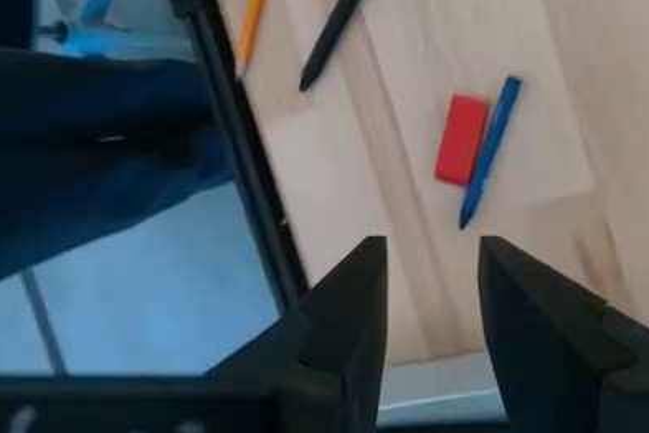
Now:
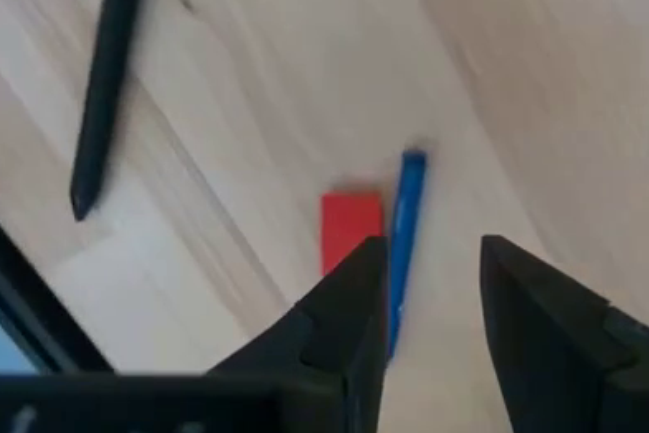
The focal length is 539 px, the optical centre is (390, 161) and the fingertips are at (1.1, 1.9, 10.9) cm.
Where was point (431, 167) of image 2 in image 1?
[523, 88]
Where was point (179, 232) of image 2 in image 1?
[357, 113]
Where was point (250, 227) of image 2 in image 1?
[402, 116]
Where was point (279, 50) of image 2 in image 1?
[448, 5]
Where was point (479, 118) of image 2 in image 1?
[559, 63]
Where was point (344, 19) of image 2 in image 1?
out of view
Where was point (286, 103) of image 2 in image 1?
[444, 37]
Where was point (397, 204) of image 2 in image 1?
[497, 107]
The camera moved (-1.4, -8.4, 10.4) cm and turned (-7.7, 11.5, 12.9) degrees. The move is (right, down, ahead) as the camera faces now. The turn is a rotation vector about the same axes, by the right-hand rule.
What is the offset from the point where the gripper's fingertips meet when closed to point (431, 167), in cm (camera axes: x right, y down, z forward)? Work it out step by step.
In image 1: (523, 88)
Lens distortion: small
Without the rotation = (523, 88) rotated by (7.7, -11.5, -12.9) degrees = (388, -1)
Parallax in y = -1 − 167 = -168 px
Pixels from centre = -1 − 161 = -162 px
Depth = (focal length × move down − pixels from centre × move ahead) ÷ parallax = (539 × (-8.4) − (-162) × 10.4) ÷ (-168) = (-4527.6 − (-1684.8)) ÷ (-168) = -2842.8 ÷ (-168) = 16.9 cm
Right of the camera = (x − centre x) × depth ÷ focal length = (431 − 390) × 16.9 ÷ 539 = 1.3 cm
Down from the camera = (y − centre y) × depth ÷ focal length = (167 − 161) × 16.9 ÷ 539 = 0.2 cm
From the fingertips = (right, down, depth) − fingertips = (1.3, 0.2, 16.9) − (1.1, 1.9, 10.9) = (0.2, -1.7, 6.0) cm
Between the fingers? no
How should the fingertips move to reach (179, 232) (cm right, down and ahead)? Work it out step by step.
In image 1: (357, 113)
Lens distortion: small
Without the rotation = (357, 113) rotated by (7.7, -11.5, -12.9) degrees = (225, 58)
Parallax in y = 58 − 232 = -174 px
Pixels from centre = 58 − 161 = -103 px
Depth = (focal length × move down − pixels from centre × move ahead) ÷ parallax = (539 × (-8.4) − (-103) × 10.4) ÷ (-174) = (-4527.6 − (-1071.2)) ÷ (-174) = -3456.4 ÷ (-174) = 19.9 cm
Right of the camera = (x − centre x) × depth ÷ focal length = (179 − 390) × 19.9 ÷ 539 = -7.8 cm
Down from the camera = (y − centre y) × depth ÷ focal length = (232 − 161) × 19.9 ÷ 539 = 2.6 cm
From the fingertips = (right, down, depth) − fingertips = (-7.8, 2.6, 19.9) − (1.1, 1.9, 10.9) = (-8.9, 0.7, 9.0) cm
Between the fingers? no
